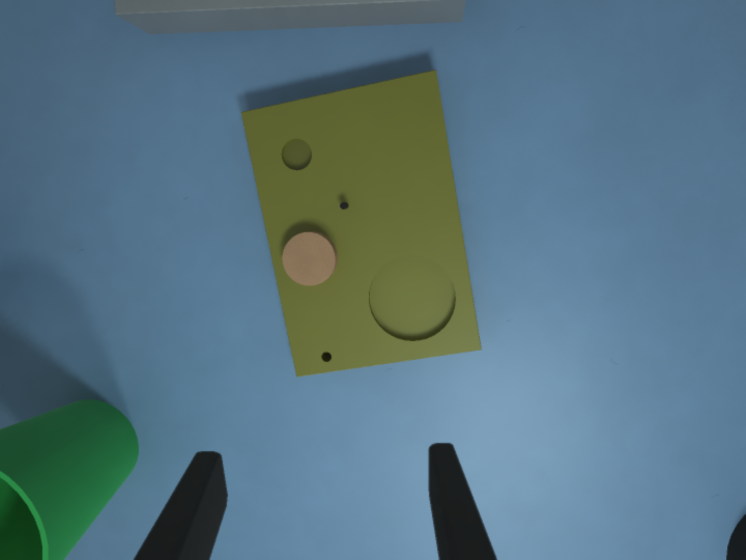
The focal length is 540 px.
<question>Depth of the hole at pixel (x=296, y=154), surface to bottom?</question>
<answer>0.004 m</answer>
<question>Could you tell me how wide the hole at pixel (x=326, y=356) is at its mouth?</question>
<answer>0.006 m</answer>
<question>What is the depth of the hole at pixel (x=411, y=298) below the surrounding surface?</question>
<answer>0.005 m</answer>
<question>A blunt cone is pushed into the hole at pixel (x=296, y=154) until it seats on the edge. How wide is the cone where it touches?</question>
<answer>0.018 m</answer>
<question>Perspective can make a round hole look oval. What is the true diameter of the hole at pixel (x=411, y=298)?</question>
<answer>0.051 m</answer>
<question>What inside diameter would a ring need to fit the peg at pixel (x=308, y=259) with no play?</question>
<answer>0.031 m</answer>
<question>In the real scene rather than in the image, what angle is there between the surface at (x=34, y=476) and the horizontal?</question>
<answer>83 degrees</answer>
